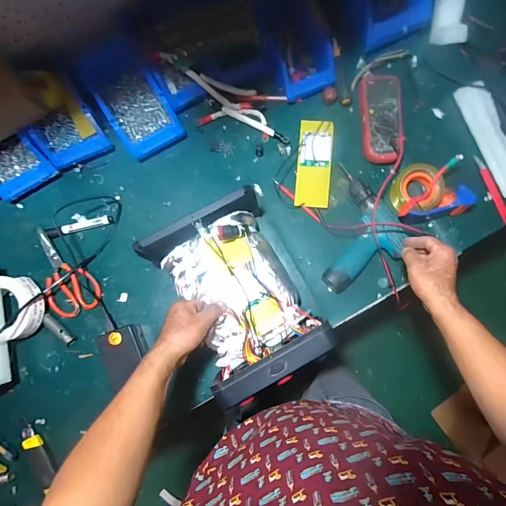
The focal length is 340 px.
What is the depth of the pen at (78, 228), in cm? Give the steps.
Opposite edges: (45, 233), (113, 217)
Real size parallel to the image plane ≈ 13.9 cm
Size in pixels = √((113 − 45)² + (233 − 217)²) = 70 px
Depth = focal length × real size / size in pixels = 340 × 13.9 / 70 = 67.5 cm
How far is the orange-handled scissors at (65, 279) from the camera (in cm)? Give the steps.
Opposite edges: (37, 230), (102, 291)
Real size parallel to the image plane ≈ 17.7 cm
Size in pixels = √((102 − 37)² + (291 − 230)²) = 89 px
Depth = focal length × real size / size in pixels = 340 × 17.7 / 89 = 67.6 cm
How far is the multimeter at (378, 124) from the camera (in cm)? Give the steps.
Opposite edges: (377, 73), (385, 164)
Real size parallel to the image plane ≈ 19.4 cm
Size in pixels = √((385 − 377)² + (164 − 73)²) = 91 px
Depth = focal length × real size / size in pixels = 340 × 19.4 / 91 = 72.5 cm
